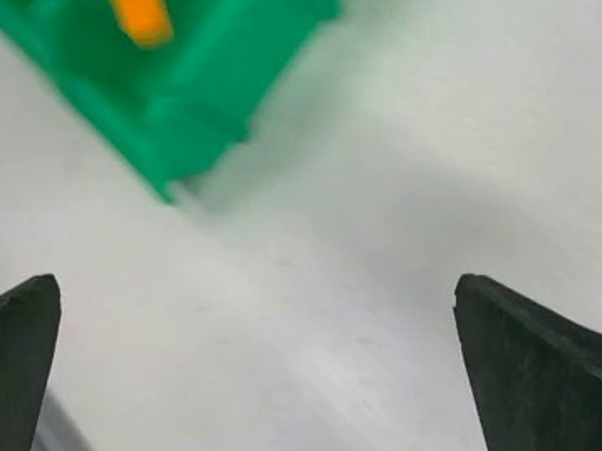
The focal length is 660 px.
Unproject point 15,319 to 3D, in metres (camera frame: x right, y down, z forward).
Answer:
(-0.054, 0.018, 0.122)

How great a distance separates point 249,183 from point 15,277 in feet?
0.62

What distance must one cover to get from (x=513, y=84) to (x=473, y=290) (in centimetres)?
21.3

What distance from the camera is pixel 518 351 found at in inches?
4.61

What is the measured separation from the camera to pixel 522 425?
117mm

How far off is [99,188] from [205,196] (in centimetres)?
8.5

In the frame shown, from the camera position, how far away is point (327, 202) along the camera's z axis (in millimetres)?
355

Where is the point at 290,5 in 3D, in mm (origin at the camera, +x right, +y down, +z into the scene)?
(-5, -116, 342)

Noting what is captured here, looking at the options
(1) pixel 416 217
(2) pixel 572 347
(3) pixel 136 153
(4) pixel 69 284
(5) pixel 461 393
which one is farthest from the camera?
(4) pixel 69 284

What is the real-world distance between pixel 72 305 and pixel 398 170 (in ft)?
0.73

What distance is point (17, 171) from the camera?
18.32 inches

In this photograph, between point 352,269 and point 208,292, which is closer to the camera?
point 352,269

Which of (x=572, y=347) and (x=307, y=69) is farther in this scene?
(x=307, y=69)

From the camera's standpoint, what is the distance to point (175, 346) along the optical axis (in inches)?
14.85

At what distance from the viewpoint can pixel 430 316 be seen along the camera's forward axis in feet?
1.05

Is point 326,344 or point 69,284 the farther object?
point 69,284

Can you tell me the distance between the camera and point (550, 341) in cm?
10.5

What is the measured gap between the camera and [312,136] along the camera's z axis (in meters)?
0.37

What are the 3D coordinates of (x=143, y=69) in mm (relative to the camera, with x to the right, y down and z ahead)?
(-104, -103, 425)

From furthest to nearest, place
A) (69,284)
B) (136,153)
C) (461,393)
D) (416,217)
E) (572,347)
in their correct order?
(69,284)
(136,153)
(416,217)
(461,393)
(572,347)

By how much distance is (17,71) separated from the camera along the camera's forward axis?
488mm

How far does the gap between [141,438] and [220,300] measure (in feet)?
0.30

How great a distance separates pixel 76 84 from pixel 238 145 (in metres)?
0.11
